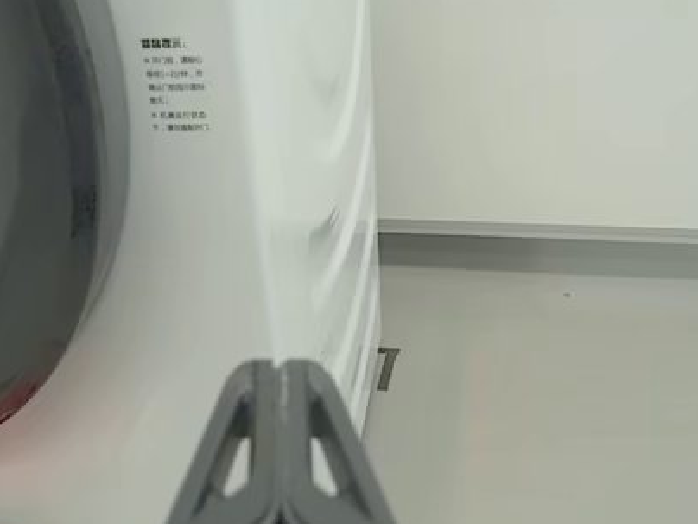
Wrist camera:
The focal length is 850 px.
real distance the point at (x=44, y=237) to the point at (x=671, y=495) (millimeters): 614
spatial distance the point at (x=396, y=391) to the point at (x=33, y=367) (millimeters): 542
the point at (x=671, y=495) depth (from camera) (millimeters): 780
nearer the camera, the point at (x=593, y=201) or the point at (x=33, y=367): point at (x=33, y=367)
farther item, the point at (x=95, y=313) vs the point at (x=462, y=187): point at (x=462, y=187)
